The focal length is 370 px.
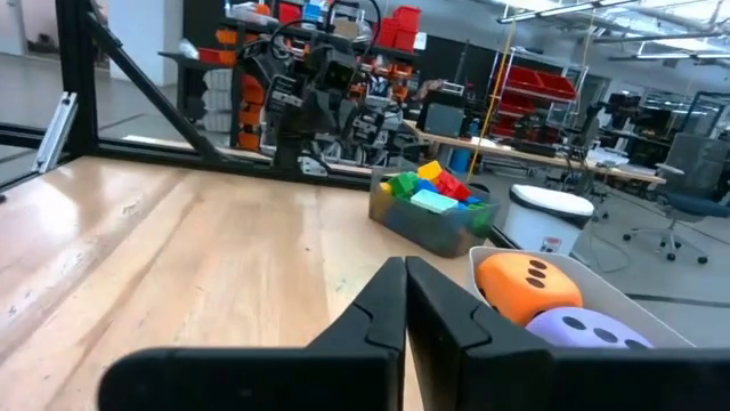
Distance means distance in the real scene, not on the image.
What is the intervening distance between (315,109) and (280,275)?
25.3 cm

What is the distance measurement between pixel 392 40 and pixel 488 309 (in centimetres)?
247.2

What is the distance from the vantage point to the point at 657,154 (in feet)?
15.457

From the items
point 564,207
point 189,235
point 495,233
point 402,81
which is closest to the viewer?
point 189,235

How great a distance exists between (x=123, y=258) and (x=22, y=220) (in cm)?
14.8

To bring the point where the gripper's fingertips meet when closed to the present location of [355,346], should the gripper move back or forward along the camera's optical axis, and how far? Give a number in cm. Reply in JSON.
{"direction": "back", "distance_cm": 5.2}

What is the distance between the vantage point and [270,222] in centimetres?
55.1

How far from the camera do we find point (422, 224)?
566 millimetres

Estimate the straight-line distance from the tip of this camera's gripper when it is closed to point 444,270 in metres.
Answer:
0.424

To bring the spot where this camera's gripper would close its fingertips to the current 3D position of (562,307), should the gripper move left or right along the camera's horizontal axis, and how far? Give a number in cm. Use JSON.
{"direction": "right", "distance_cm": 15.5}

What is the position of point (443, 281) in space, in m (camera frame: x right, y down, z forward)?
(0.018, 0.017, 0.086)

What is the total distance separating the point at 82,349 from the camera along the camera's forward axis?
0.278m

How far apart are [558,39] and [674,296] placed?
12.319ft

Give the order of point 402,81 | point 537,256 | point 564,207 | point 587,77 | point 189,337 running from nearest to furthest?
1. point 189,337
2. point 537,256
3. point 564,207
4. point 402,81
5. point 587,77

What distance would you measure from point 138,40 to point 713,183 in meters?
6.458

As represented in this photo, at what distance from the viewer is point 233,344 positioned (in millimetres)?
313

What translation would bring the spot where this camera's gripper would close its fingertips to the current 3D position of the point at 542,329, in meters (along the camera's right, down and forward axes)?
(0.130, 0.078, 0.183)

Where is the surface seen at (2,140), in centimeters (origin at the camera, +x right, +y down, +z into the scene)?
(-62.5, -11.6, 62.9)

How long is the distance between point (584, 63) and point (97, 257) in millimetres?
5944

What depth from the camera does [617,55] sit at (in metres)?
4.916

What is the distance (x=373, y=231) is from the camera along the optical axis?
59.1 centimetres

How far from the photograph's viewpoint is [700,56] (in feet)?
15.218

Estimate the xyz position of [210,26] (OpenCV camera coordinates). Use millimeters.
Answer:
(-1629, -1892, 3824)

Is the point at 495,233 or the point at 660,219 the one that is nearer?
the point at 495,233

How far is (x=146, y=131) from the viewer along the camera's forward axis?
134.37 inches

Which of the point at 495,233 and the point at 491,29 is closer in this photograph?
the point at 495,233

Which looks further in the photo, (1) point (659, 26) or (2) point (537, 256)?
(1) point (659, 26)
